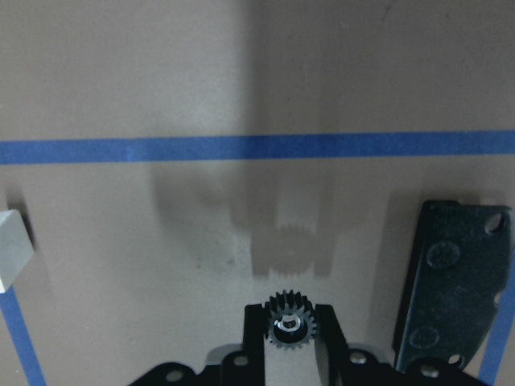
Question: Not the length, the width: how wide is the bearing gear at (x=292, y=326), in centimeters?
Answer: 1.8 cm

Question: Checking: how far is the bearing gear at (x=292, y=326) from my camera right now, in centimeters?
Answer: 14.3 cm

